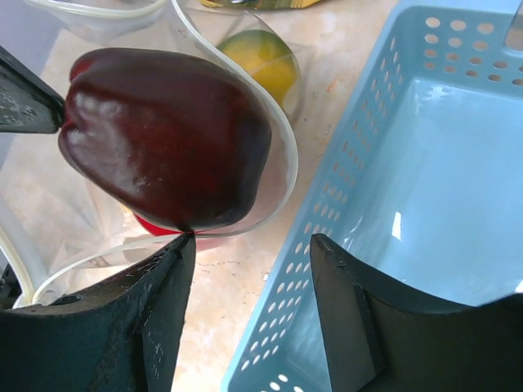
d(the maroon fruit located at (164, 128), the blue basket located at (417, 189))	20.8 cm
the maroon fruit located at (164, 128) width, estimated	8.0 cm
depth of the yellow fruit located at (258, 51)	22.6 cm
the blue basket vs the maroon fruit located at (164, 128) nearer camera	the maroon fruit
